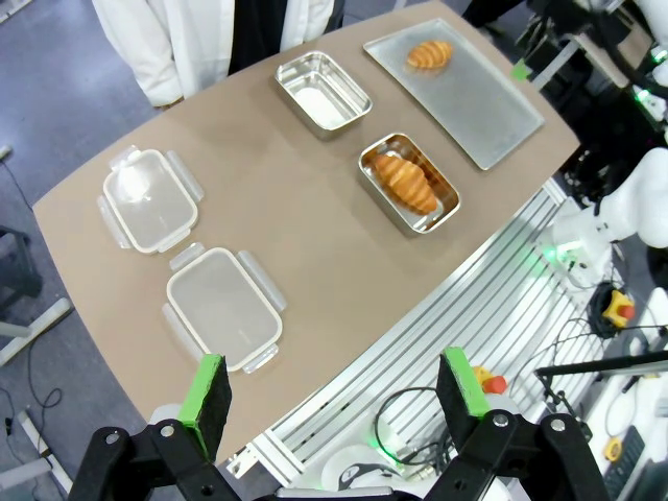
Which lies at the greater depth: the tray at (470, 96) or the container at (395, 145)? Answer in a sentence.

Of the pair the tray at (470, 96) and the container at (395, 145), the one farther out is the tray.

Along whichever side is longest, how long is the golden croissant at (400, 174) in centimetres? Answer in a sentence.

Based on the photo, the length of the golden croissant at (400, 174) is estimated at 14.2 centimetres.

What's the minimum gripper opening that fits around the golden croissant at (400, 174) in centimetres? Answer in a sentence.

The estimated width of the golden croissant at (400, 174) is 6.9 centimetres.

